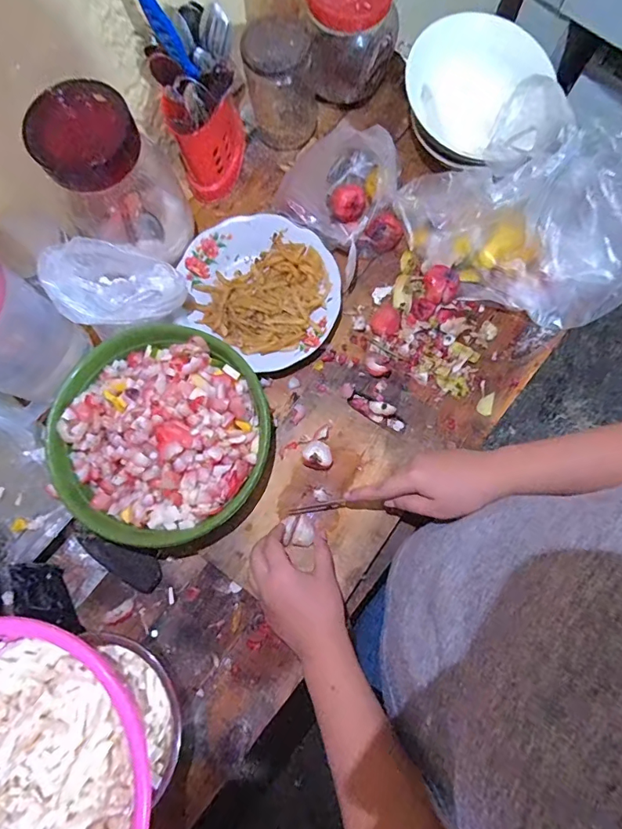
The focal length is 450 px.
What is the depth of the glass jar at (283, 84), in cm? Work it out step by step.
Edge pixels: (272, 16), (284, 151)
Real span ≈ 18.1 cm
Span in pixels = √((284 - 272)² + (151 - 16)²) = 136 px
Depth = focal length × real span / span in pixels = 450 × 18.1 / 136 = 59.9 cm
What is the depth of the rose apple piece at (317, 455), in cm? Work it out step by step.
Edge pixels: (301, 455), (332, 455)
Real span ≈ 3.6 cm
Span in pixels = 332 - 301 = 31 px
Depth = focal length × real span / span in pixels = 450 × 3.6 / 31 = 52.3 cm
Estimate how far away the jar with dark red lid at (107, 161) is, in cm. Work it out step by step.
Edge pixels: (54, 84), (173, 264)
Real span ≈ 25.2 cm
Span in pixels = √((173 - 54)² + (264 - 84)²) = 216 px
Depth = focal length × real span / span in pixels = 450 × 25.2 / 216 = 52.5 cm
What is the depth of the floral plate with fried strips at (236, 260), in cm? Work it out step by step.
Edge pixels: (176, 268), (339, 269)
Real span ≈ 21.1 cm
Span in pixels = √((339 - 176)² + (269 - 268)²) = 163 px
Depth = focal length × real span / span in pixels = 450 × 21.1 / 163 = 58.3 cm
